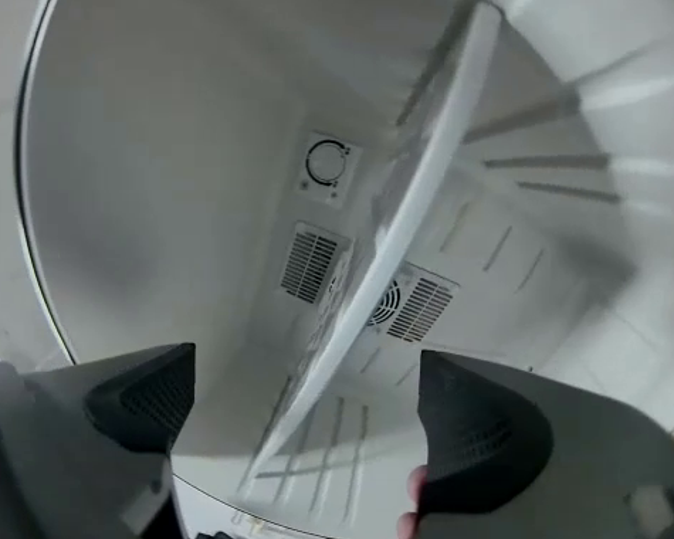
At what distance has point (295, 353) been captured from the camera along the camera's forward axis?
0.322 meters

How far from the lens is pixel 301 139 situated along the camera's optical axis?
19.7 cm

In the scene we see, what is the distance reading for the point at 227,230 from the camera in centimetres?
18.3

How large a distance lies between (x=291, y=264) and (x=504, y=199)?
24.7 cm

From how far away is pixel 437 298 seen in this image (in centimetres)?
24.4

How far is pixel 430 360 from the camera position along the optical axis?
0.083 metres

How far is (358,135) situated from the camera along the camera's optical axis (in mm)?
189

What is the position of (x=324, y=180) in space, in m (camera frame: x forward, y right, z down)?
(0.212, -0.012, -0.092)

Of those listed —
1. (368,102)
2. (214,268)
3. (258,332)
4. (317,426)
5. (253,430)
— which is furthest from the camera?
(258,332)

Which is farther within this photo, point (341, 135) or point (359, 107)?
point (341, 135)

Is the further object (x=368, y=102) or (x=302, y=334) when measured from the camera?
(x=302, y=334)

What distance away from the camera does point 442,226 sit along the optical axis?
8.27 inches

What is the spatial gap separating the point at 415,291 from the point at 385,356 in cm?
10.8

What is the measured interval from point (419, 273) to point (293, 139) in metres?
0.198

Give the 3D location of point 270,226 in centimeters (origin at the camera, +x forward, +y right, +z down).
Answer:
(24.1, -7.8, -5.1)

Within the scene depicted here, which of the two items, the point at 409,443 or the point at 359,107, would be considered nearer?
the point at 359,107

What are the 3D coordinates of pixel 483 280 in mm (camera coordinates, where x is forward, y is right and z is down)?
(228, 168, 14)

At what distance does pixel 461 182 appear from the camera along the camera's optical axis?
0.619 feet

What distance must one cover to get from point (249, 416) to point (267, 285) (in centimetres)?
17.6

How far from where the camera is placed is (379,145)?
0.624 ft

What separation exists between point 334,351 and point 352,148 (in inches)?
7.66

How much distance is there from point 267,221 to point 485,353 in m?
0.341

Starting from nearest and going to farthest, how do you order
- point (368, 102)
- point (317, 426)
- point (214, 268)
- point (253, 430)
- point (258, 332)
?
point (368, 102)
point (214, 268)
point (253, 430)
point (317, 426)
point (258, 332)
